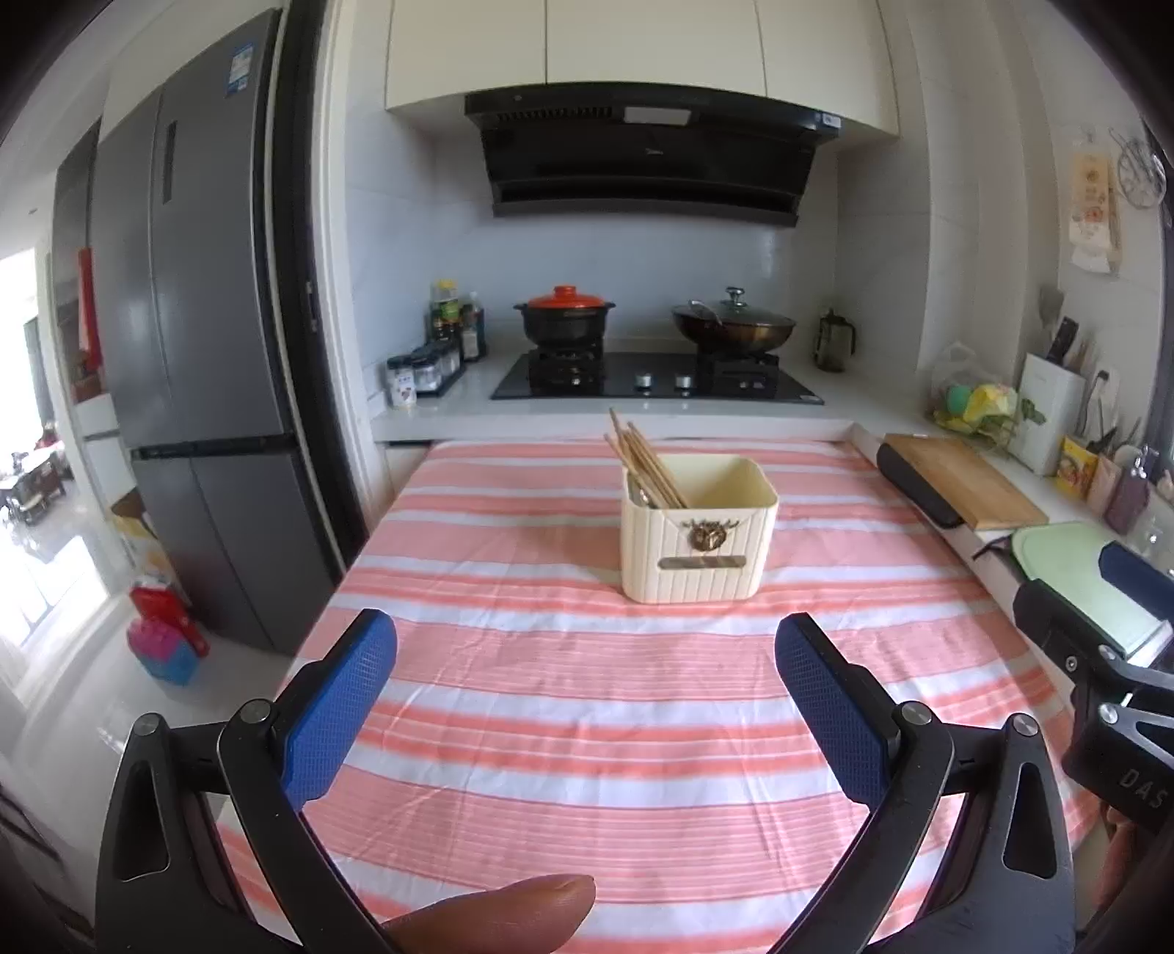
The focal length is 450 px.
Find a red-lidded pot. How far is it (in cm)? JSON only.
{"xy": [560, 319], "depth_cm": 99.8}
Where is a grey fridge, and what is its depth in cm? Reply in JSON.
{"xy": [242, 481], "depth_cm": 89.4}
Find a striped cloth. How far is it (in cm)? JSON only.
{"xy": [552, 723], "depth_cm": 35.6}
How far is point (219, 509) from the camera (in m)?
0.942
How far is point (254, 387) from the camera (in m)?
0.777
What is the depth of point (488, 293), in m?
1.278
